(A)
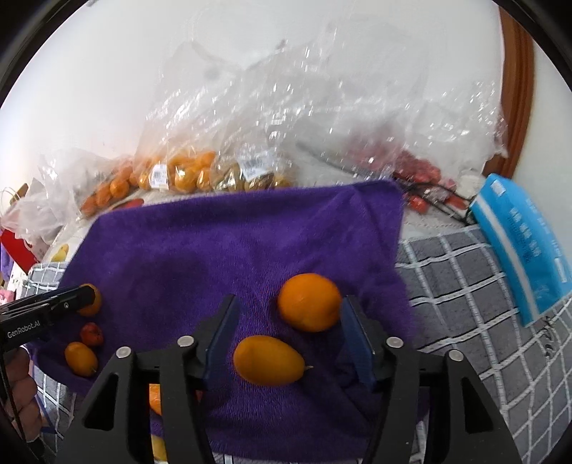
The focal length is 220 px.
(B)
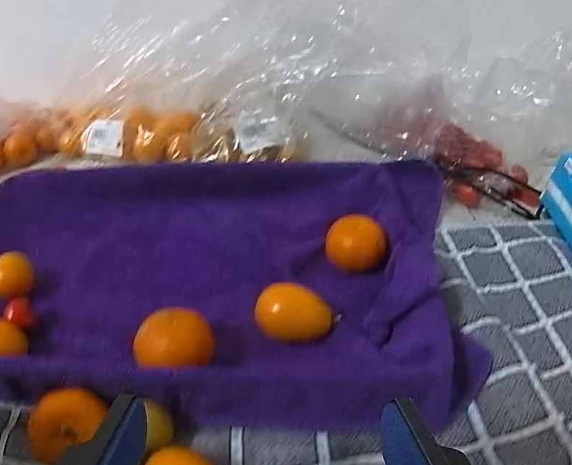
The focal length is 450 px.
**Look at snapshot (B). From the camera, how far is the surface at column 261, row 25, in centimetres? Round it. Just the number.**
41

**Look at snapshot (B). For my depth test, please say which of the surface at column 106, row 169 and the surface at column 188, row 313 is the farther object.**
surface at column 106, row 169

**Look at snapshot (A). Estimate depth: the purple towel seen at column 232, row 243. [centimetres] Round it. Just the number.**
20

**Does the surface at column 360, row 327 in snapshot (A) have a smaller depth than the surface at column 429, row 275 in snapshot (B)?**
Yes

